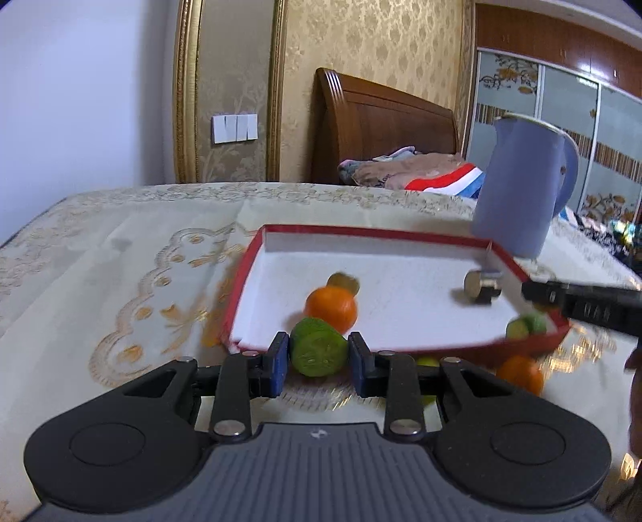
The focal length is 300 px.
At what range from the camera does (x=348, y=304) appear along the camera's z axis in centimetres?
24.0

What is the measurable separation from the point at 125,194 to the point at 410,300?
595 mm

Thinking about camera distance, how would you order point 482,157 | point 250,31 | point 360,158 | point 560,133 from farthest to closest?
point 482,157 > point 360,158 > point 250,31 > point 560,133

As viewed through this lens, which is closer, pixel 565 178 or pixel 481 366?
pixel 481 366

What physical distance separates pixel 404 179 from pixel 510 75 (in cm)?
301.0

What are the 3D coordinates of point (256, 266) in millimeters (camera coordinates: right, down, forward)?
(-66, -1, 316)

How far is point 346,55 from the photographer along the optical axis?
115.6 centimetres

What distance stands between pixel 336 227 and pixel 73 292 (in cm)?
32.2

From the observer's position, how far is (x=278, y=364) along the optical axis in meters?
0.111

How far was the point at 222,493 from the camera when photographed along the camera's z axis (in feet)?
0.131

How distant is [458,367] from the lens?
0.088m

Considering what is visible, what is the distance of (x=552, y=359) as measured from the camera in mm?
225

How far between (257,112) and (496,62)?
3.380 metres

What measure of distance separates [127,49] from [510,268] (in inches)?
40.86

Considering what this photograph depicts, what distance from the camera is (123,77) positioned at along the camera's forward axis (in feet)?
1.952

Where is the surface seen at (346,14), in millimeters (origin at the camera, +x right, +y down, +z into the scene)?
(131, -1181, 1033)

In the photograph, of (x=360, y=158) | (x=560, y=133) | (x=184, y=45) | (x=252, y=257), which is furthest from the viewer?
(x=360, y=158)

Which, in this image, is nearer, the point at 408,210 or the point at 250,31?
the point at 408,210

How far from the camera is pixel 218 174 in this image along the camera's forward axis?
35.77 inches

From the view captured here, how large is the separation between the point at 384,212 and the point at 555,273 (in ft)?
1.061

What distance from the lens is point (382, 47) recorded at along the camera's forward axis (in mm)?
1316

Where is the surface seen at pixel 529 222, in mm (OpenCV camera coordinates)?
(347, -73, 400)

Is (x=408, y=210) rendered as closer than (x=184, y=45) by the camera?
Yes
